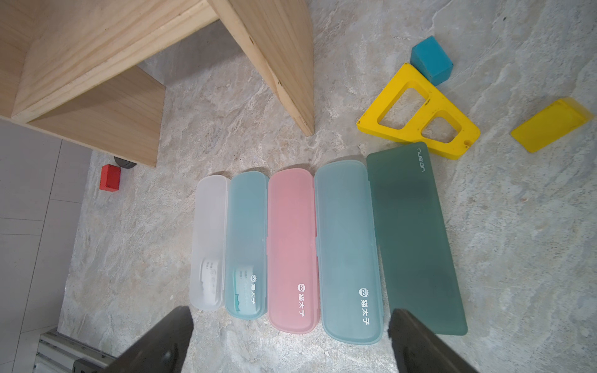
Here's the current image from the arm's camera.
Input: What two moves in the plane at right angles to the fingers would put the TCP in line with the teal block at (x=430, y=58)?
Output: Move 17.2 cm to the right and 11.5 cm up.
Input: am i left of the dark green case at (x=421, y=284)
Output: Yep.
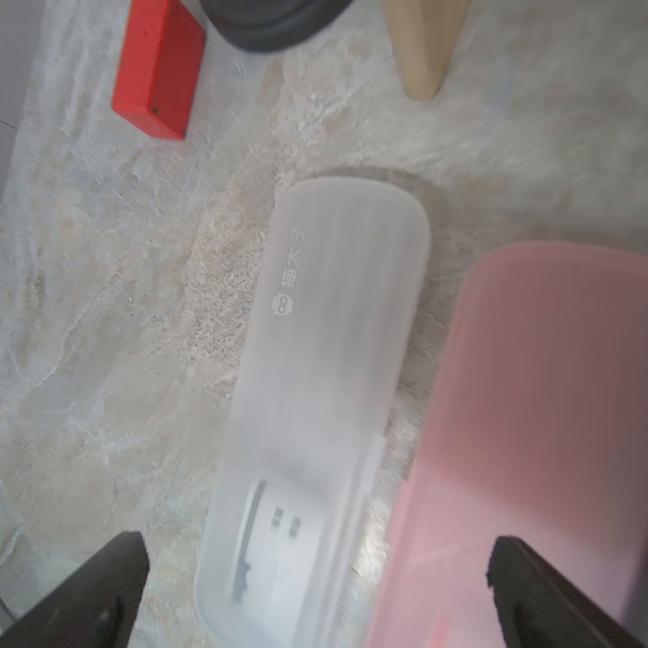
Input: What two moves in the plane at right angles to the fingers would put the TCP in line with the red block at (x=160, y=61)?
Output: Move 8.5 cm to the left and 12.6 cm up.
